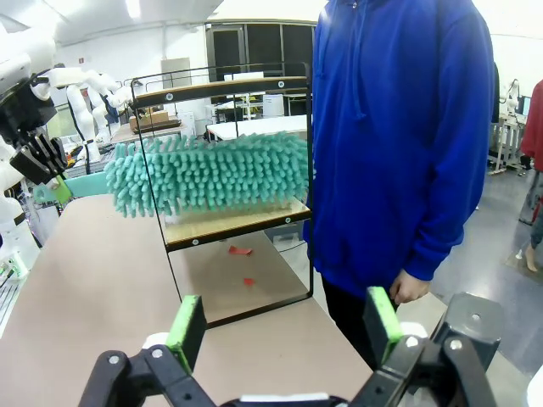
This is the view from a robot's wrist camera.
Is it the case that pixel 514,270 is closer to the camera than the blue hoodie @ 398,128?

No

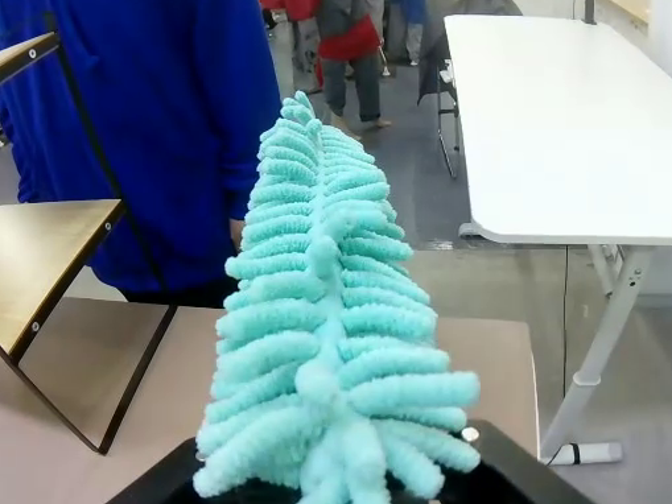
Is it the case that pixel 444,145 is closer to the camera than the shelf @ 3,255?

No

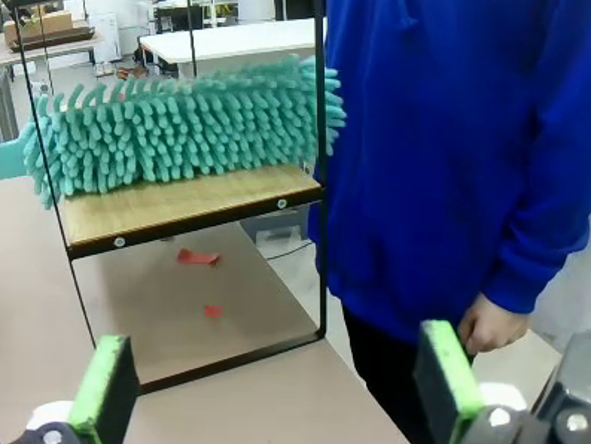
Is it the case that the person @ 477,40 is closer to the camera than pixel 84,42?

Yes

